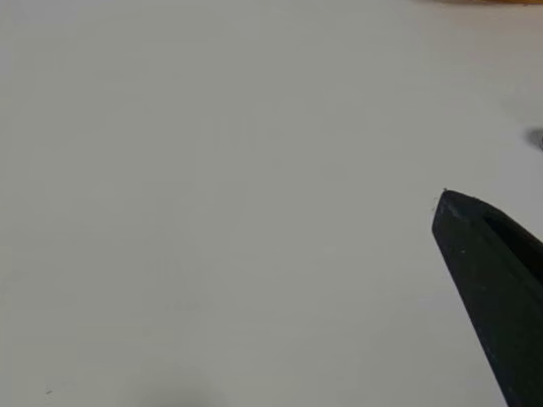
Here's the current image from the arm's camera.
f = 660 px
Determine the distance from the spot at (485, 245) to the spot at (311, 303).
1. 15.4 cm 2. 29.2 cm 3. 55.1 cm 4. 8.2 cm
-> 1.
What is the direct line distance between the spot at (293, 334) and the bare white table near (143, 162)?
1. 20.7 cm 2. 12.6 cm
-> 2.
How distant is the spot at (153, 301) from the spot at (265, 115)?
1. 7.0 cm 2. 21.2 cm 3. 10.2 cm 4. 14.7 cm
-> 4.
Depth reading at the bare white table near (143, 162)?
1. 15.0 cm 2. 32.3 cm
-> 2.
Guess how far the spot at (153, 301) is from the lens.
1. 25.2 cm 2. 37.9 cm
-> 1.
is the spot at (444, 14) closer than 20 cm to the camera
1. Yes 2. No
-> 2.
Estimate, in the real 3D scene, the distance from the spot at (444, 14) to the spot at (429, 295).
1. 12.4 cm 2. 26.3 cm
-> 2.
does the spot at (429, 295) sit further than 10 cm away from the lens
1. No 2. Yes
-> 2.
